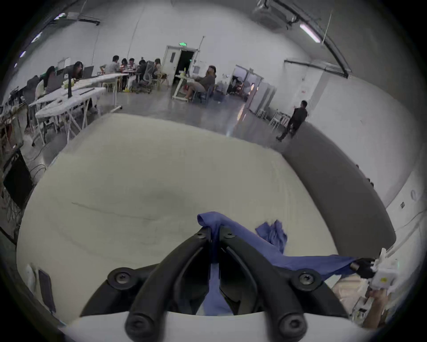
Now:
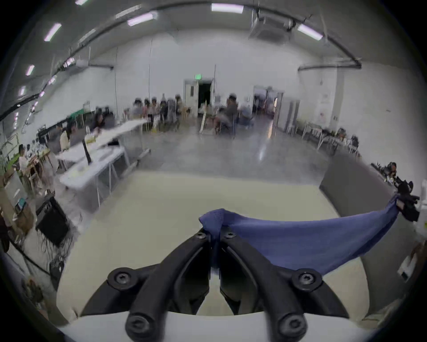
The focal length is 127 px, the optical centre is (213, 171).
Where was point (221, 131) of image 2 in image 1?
[194, 100]
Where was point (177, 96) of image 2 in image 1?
[157, 59]
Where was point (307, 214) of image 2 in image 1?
[271, 166]
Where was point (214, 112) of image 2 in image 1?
[191, 80]
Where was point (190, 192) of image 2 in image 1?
[164, 130]
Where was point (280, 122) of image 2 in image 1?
[252, 105]
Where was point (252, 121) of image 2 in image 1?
[225, 98]
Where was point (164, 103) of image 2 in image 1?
[142, 63]
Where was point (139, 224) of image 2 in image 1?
[112, 150]
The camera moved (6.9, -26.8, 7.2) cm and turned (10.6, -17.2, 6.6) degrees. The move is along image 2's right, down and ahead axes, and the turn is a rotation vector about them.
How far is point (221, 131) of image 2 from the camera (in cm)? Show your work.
Match in image 1: (194, 100)
Lens distortion: too large to triangulate
Depth ≈ 430.7 cm
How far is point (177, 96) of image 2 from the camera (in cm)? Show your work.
Match in image 1: (157, 59)
Lens distortion: too large to triangulate
Depth ≈ 455.1 cm
